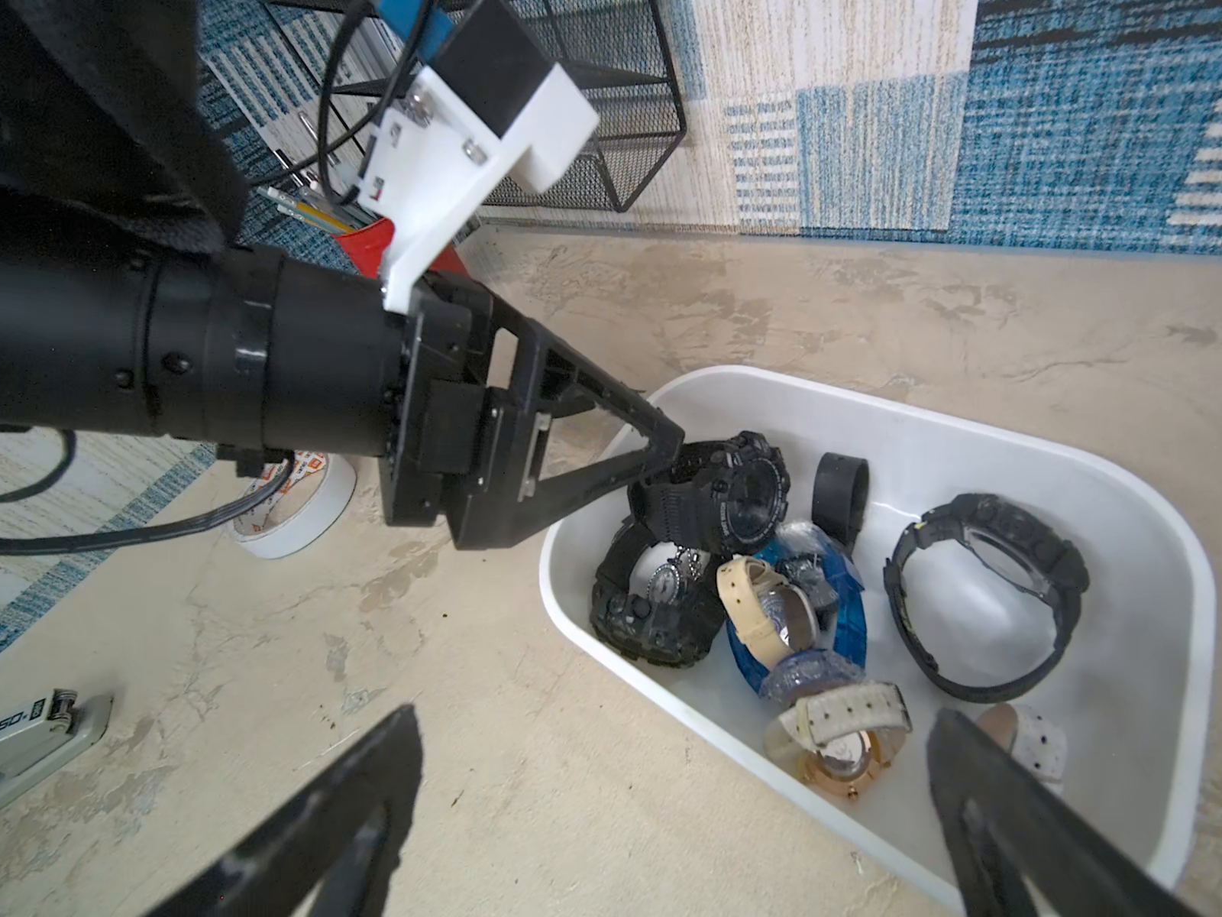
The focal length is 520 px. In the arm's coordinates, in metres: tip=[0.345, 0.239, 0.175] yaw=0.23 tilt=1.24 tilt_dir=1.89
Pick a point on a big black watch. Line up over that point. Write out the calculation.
Big black watch: at (712, 504)
Spot straight below the gripper: (782, 876)
Gap right in the picture ≈ -0.006 m
Gap up in the picture ≈ 0.115 m
Picture right, in the arm's axes = (cos(yaw), sin(yaw)) = (cos(0.23), sin(0.23)) = (0.974, 0.228)
Picture up, in the arm's axes = (-sin(yaw), cos(yaw)) = (-0.228, 0.974)
Move = gap right · picture right + gap up · picture up = -0.006 · (0.974, 0.228) + 0.115 · (-0.228, 0.974) = (-0.032, 0.111) m
Target = tip + move = (0.345, 0.239) + (-0.032, 0.111) = (0.313, 0.350) m
Distance to move = √((-0.032)² + 0.111²) = 0.116 m
Already lined up (within 0.02 m)? 0.116 ≥ 0.02, so no
